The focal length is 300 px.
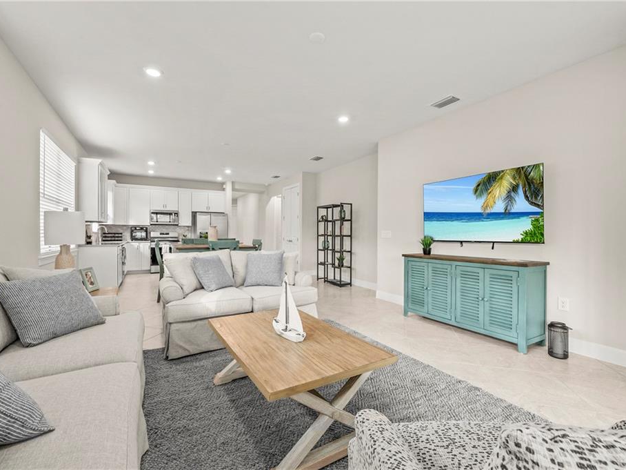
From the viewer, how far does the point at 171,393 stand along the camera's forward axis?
76.1 inches

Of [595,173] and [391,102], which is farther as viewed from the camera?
[391,102]

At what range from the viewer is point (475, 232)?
11.4 ft

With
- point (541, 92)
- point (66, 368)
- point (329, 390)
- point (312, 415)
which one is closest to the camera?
point (66, 368)

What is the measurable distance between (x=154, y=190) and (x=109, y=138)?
3318 millimetres

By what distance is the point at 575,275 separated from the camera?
2746 mm

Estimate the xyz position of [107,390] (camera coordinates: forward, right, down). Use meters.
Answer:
(1.12, -0.80, 0.61)

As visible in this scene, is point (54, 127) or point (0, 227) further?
point (54, 127)

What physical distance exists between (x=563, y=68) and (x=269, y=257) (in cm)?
340

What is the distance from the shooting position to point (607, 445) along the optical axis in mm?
369

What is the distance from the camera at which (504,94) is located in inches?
128

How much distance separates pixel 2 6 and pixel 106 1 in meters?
0.72

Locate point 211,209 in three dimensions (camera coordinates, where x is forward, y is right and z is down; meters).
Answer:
(8.44, -2.93, -0.73)

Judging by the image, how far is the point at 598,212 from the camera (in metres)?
2.62

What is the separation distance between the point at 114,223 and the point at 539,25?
333 inches

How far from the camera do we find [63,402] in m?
1.02

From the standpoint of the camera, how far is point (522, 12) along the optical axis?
208 centimetres

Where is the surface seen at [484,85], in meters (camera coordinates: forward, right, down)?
(3.10, 1.75, -1.53)

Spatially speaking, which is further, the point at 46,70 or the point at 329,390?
the point at 46,70

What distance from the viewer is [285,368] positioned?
1.39 m

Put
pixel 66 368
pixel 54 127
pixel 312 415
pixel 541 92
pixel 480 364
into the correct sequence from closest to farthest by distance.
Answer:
1. pixel 66 368
2. pixel 312 415
3. pixel 480 364
4. pixel 541 92
5. pixel 54 127

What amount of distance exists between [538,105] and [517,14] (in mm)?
1227

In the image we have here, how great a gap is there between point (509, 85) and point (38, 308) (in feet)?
14.0
